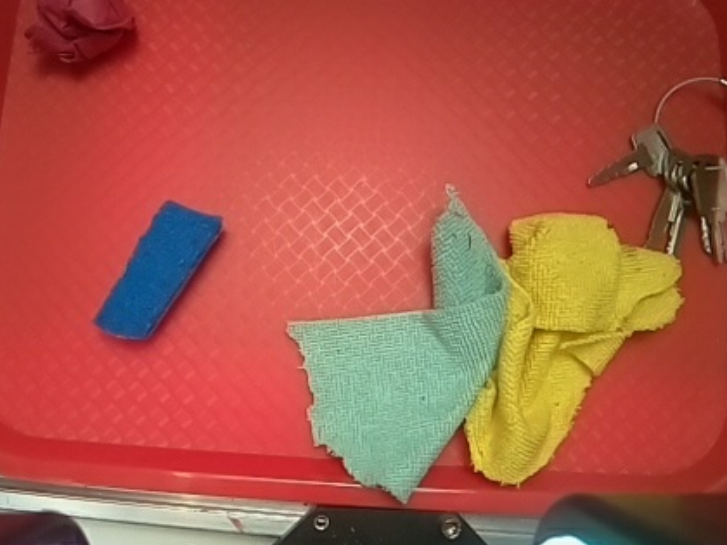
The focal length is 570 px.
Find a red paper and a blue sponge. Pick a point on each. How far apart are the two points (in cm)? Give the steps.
Red paper: at (78, 7), depth ≈ 25.1 cm
Blue sponge: at (160, 270), depth ≈ 25.9 cm
Gap across the image ≈ 12.6 cm
Depth gap = 25.9 − 25.1 = 0.8 cm
Total distance = √(gap across the image² + depth gap²) = √(12.6² + 0.8²) = 12.6 cm
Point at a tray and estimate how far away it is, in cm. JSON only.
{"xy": [341, 23], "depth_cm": 28.5}
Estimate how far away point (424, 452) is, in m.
0.250
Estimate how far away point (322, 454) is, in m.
0.270
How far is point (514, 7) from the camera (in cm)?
28.3
